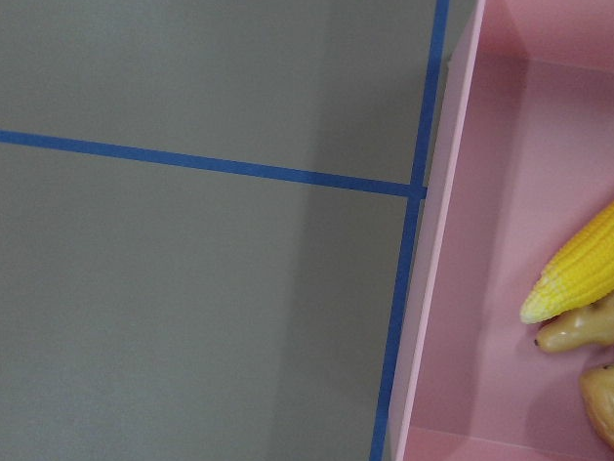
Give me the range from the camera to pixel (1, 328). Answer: Pixel (1, 328) sits about 38.6 cm away.
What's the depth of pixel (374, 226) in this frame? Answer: 36.4 cm, roughly.
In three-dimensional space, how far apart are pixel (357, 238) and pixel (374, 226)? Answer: roughly 1.7 cm
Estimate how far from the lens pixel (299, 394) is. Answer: 37.3 cm, roughly.
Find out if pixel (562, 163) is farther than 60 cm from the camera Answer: no
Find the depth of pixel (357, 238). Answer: Maybe 36.5 cm.
